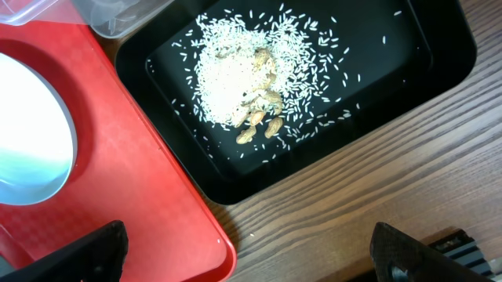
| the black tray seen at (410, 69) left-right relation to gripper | right |
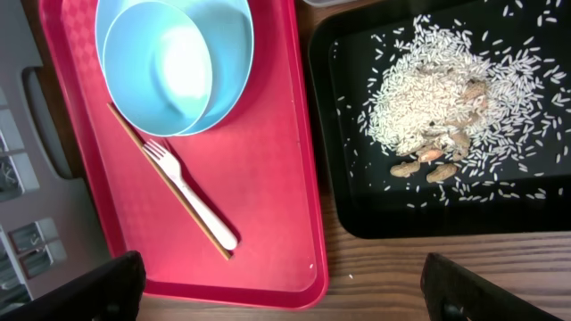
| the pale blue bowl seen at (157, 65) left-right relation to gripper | left |
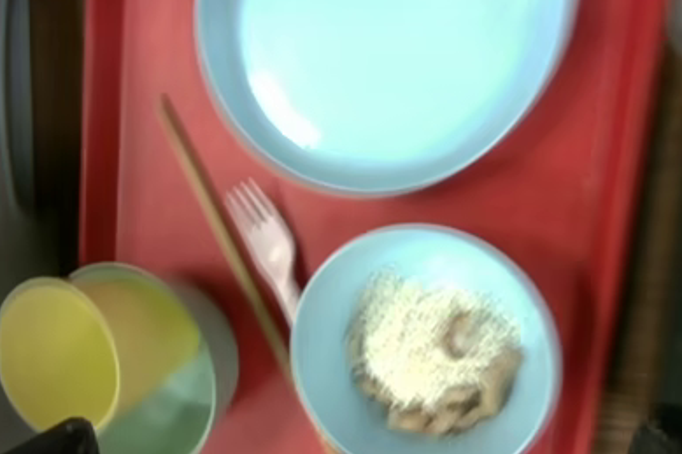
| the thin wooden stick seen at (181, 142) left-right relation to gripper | left |
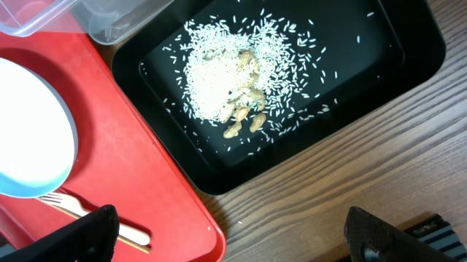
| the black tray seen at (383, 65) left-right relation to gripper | right |
